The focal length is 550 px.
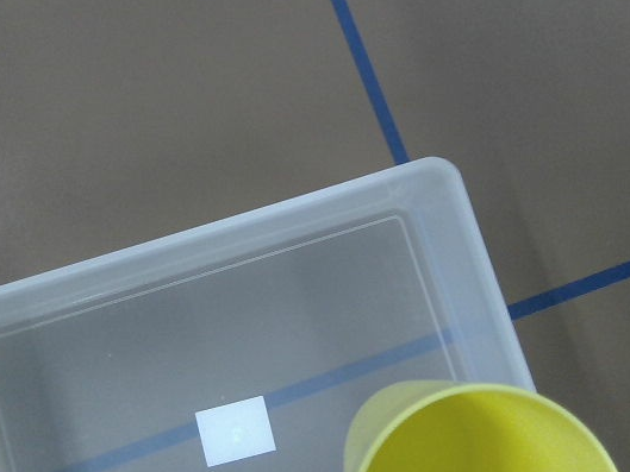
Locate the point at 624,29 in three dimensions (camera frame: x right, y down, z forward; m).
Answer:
(0.211, -0.142, 0.375)

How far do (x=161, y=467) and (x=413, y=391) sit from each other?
204 millimetres

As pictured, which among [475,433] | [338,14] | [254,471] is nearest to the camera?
[475,433]

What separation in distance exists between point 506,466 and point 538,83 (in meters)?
0.255

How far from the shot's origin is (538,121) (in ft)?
1.212

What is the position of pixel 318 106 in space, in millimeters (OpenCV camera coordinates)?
(2, -87, 370)

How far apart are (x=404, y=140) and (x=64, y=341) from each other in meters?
0.257

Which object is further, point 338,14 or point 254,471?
point 338,14

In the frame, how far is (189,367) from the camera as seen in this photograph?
35.6cm

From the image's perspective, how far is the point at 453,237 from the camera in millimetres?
291

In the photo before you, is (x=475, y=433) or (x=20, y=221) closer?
(x=475, y=433)

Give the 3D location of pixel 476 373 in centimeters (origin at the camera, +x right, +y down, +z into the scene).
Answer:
(9.5, 8.1, 32.9)

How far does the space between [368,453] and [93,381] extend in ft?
0.787

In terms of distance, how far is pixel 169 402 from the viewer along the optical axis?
1.163 feet

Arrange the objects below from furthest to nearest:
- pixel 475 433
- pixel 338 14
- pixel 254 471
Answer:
1. pixel 338 14
2. pixel 254 471
3. pixel 475 433

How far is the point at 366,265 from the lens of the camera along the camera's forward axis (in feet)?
1.184

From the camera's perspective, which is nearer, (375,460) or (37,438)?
(375,460)

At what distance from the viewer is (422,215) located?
0.348m

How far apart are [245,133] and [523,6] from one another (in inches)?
8.23

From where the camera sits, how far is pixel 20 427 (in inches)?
13.92

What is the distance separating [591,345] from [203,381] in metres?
0.249

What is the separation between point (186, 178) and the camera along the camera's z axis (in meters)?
0.366

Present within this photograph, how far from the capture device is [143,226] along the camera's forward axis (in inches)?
14.33
